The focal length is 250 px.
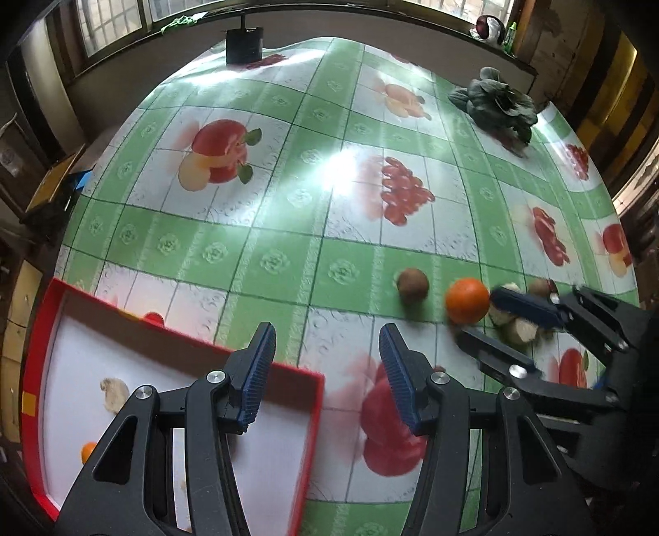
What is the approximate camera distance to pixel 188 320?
16.8cm

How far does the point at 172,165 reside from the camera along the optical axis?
208 mm

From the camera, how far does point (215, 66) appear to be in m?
0.263

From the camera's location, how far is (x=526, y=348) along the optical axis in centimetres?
16.8

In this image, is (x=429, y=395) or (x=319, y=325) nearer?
(x=429, y=395)

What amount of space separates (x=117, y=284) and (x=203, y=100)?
0.227m

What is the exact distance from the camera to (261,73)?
0.823 ft

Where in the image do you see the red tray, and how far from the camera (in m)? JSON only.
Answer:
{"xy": [284, 369], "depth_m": 0.131}

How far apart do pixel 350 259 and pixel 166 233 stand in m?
0.165

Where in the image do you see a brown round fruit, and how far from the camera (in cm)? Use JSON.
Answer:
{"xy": [413, 284], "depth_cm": 16.9}

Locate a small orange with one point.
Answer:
[87, 451]

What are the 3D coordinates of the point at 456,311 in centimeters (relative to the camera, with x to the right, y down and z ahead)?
(9.2, 2.9, 16.1)

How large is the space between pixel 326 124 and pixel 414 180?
0.401 ft

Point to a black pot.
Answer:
[243, 43]

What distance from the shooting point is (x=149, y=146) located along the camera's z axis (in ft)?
0.675

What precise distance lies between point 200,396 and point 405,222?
20.3 centimetres

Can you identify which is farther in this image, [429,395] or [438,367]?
[438,367]

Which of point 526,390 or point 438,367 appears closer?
point 526,390

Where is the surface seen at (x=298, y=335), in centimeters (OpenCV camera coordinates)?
(-1.9, 4.5, 17.0)

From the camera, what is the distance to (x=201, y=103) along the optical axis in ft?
0.744

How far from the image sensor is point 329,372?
15.9 cm
